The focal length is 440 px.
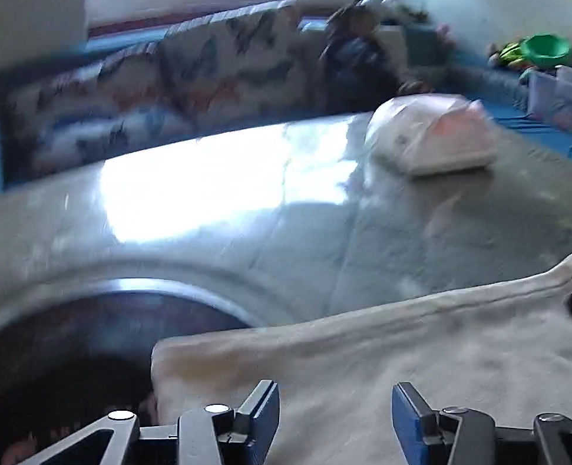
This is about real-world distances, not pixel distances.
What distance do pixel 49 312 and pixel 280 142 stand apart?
0.32 m

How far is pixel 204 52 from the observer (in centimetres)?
166.7

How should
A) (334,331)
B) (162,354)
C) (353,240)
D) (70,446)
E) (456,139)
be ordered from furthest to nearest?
(456,139) → (353,240) → (334,331) → (162,354) → (70,446)

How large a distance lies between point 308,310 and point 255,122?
1.53 m

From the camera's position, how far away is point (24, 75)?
1.43 metres

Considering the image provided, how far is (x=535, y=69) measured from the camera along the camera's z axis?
1.84 metres

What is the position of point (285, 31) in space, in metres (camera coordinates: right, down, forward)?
(-0.022, -0.894, 1.805)

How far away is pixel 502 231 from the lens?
331 mm

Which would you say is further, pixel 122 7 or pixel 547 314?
pixel 122 7

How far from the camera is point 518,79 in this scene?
1.91 m

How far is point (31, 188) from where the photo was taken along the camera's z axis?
0.42 m

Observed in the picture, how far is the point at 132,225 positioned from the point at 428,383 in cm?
25.7

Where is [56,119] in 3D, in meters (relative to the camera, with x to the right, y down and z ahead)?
(-0.840, -0.429, 1.410)

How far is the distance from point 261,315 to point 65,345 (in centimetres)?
12.1

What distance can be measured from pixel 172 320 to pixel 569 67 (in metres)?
2.32

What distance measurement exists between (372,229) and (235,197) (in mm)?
124

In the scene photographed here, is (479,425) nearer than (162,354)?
Yes

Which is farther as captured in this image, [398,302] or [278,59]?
[278,59]

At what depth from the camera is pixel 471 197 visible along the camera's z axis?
0.38 metres

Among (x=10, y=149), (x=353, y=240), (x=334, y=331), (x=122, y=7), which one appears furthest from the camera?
(x=122, y=7)

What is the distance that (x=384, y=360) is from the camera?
0.21 m

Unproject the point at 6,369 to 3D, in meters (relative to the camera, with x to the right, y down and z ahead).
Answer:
(-0.169, 0.074, 0.213)

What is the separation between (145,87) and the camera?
1.59 meters
